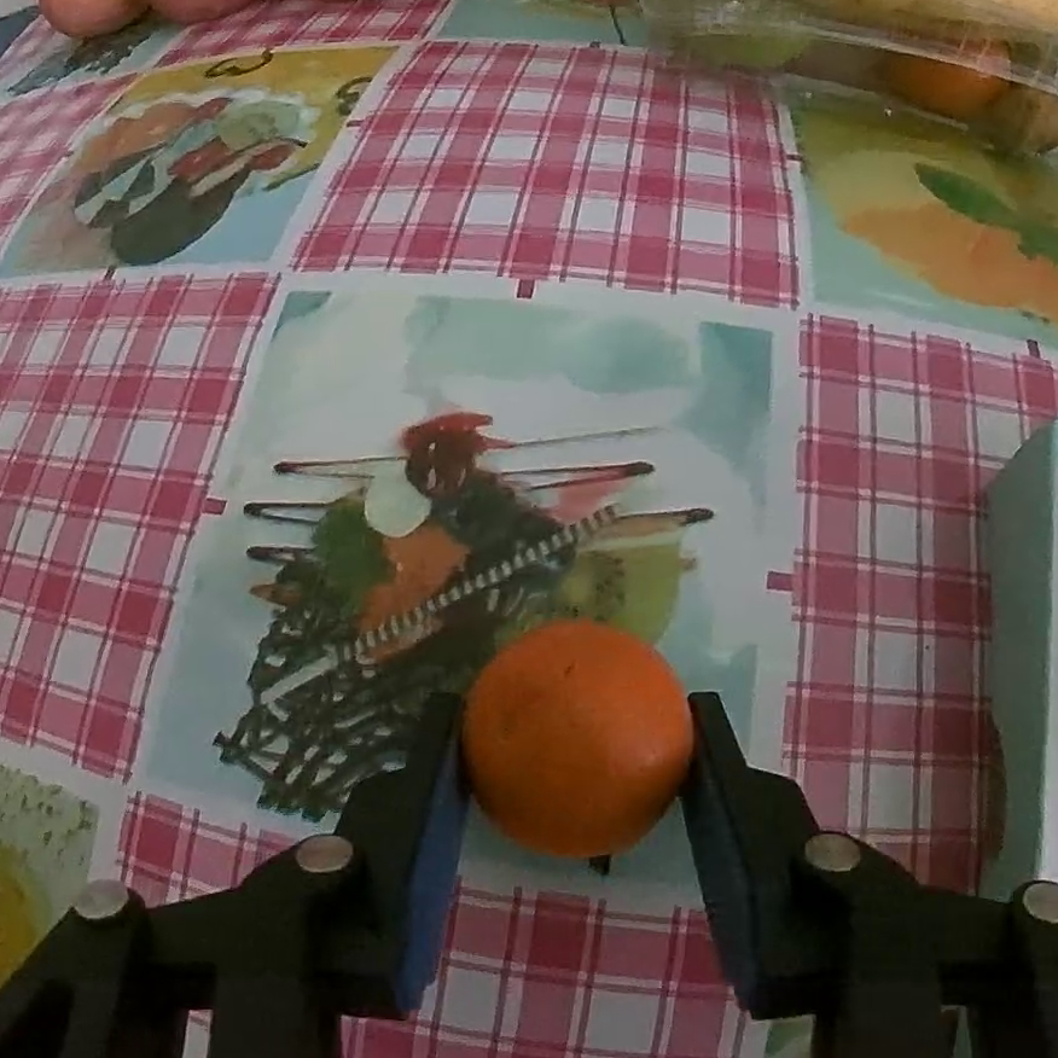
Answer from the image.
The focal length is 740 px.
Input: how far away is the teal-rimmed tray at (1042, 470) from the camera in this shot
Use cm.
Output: Looks like 11.0 cm.
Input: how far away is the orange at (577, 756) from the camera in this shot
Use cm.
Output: Looks like 9.2 cm.
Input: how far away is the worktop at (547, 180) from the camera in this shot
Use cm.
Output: Looks like 17.5 cm.
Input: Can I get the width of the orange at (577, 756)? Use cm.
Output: About 3.2 cm across.
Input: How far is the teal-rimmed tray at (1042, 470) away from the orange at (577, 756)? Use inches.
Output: Roughly 3.6 in.
